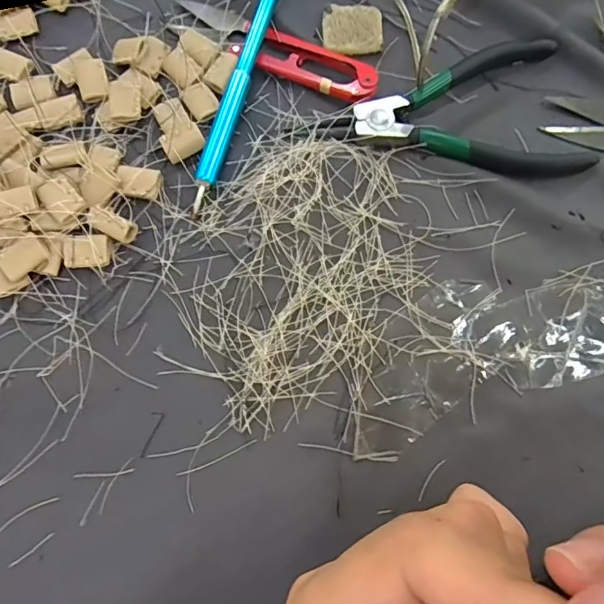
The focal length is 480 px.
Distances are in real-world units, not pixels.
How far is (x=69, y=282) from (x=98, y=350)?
0.125 feet

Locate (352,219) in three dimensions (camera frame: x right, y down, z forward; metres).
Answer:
(0.024, -0.039, 0.226)

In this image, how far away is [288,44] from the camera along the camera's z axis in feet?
0.81

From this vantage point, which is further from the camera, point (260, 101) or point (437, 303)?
point (260, 101)

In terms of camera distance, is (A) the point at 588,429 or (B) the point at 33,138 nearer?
(A) the point at 588,429

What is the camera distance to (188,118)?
9.33 inches

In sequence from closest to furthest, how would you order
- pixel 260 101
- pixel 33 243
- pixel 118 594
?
pixel 118 594
pixel 33 243
pixel 260 101

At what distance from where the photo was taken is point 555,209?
0.739 feet

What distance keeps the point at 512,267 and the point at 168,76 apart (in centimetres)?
19.4

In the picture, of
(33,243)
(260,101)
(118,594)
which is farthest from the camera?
(260,101)

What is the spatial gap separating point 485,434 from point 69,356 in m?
0.18

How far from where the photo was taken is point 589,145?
23.9 centimetres

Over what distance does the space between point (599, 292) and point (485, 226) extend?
5.8 cm

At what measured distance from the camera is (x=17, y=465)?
197mm

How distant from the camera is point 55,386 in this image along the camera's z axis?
0.20 m

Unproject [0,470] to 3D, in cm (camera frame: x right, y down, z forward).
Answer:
(-12.3, 6.9, 19.7)

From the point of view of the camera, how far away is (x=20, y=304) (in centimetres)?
21.6

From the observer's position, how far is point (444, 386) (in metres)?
0.21

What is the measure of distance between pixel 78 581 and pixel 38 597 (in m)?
0.02

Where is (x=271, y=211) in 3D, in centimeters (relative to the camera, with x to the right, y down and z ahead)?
(-1.5, -4.3, 22.7)

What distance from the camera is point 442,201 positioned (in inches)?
9.02

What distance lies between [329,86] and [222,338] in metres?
0.14
